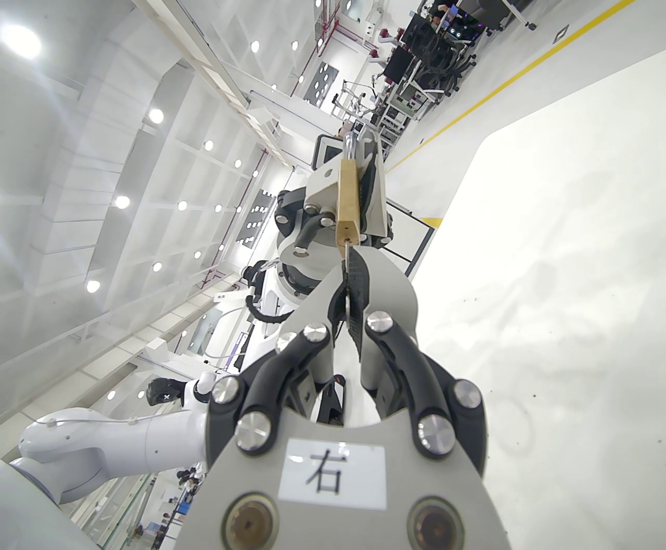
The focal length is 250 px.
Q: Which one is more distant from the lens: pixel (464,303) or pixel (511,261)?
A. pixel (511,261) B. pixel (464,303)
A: B
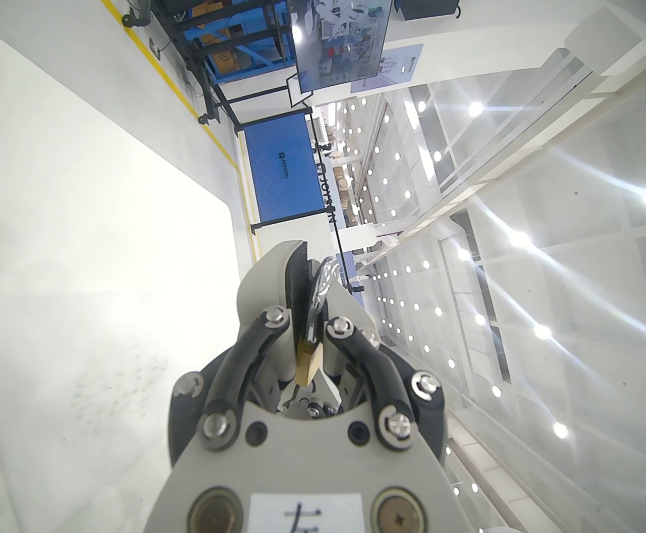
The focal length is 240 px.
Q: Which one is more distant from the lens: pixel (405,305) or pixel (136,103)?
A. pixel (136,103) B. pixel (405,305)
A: B
